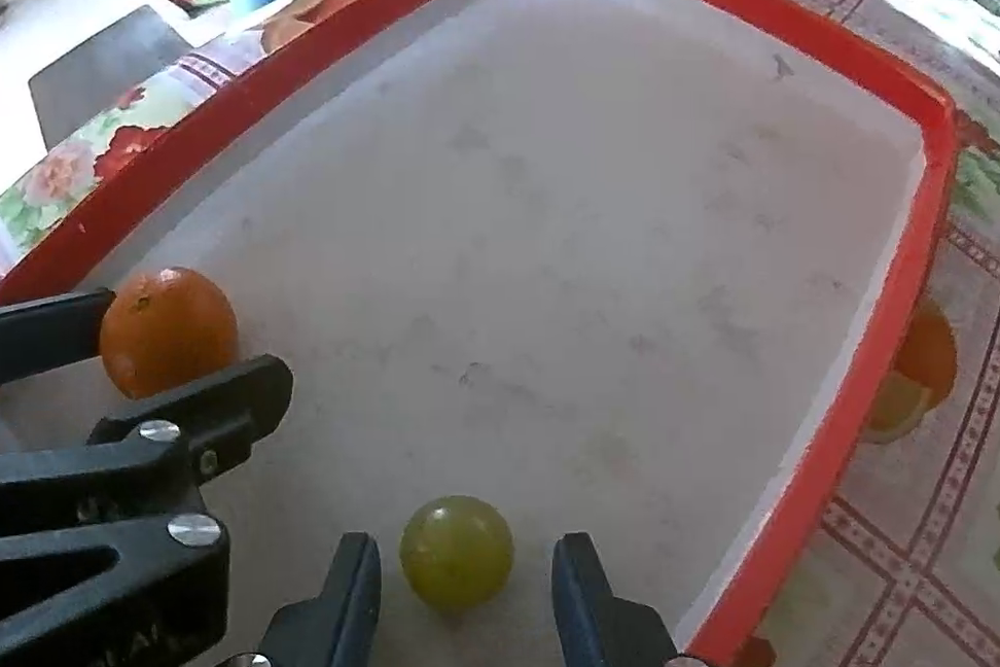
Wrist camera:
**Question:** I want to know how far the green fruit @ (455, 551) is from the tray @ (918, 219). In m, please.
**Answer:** About 0.160 metres.

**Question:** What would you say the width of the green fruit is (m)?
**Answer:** About 0.023 metres.

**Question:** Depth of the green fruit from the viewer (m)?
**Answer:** About 0.117 metres.

